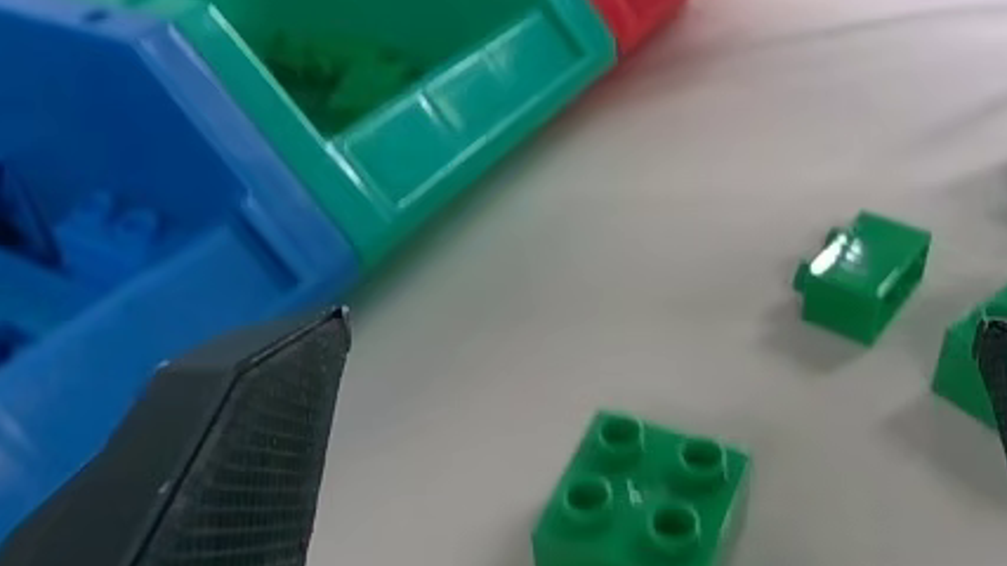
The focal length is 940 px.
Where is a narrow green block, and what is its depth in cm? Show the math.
Location: (859, 281)
Endpoints: (814, 256), (911, 293)
Apparent size = sqrt((911 - 814)^2 + (293 - 256)^2) = 104 px
Physical size: about 2.6 cm
Depth = focal length * physical size / apparent size = 940 * 2.6 / 104 = 23.5 cm
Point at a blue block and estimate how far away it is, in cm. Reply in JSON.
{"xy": [213, 260], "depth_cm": 18.4}
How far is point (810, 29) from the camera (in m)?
0.356
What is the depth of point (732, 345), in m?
0.225
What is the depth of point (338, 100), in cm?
29.2
